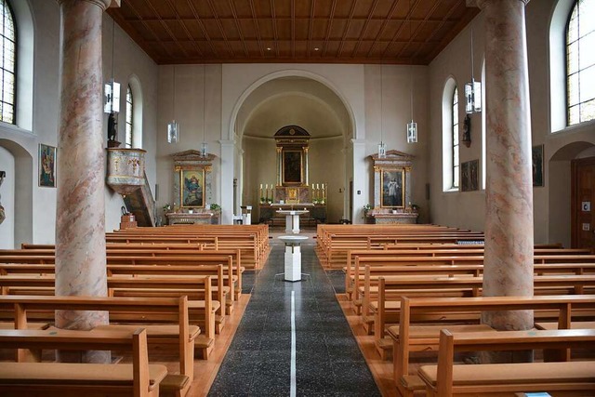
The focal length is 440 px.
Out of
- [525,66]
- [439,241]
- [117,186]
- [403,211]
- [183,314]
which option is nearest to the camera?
[183,314]

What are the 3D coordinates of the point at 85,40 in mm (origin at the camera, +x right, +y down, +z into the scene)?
(-1823, -1362, 3816)

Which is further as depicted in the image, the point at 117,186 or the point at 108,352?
the point at 117,186

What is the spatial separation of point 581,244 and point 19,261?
10441 millimetres

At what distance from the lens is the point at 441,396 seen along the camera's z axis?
2248 mm

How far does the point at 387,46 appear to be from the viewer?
54.6 ft

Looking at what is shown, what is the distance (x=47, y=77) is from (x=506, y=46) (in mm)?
10450

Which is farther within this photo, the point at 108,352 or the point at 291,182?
the point at 291,182

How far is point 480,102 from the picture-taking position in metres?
10.9

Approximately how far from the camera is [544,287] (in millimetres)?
4570

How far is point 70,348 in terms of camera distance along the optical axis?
96.0 inches

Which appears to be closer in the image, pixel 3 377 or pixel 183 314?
pixel 3 377

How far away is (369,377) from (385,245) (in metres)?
4.02

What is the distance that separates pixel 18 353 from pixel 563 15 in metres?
11.4

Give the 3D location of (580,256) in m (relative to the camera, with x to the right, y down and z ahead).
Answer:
(3.94, 0.80, 6.16)

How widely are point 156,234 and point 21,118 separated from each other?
4.01 m

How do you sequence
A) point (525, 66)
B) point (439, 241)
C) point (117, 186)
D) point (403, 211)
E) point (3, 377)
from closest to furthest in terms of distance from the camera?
point (3, 377) < point (525, 66) < point (439, 241) < point (117, 186) < point (403, 211)

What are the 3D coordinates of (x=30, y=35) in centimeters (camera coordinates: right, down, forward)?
(-608, -370, 1007)

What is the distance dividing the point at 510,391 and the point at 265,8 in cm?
1320

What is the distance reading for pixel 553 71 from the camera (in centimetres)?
979

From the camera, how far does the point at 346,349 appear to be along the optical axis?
4.49m

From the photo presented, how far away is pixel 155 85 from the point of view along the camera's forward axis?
703 inches

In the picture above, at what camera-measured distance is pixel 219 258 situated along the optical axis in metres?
5.88
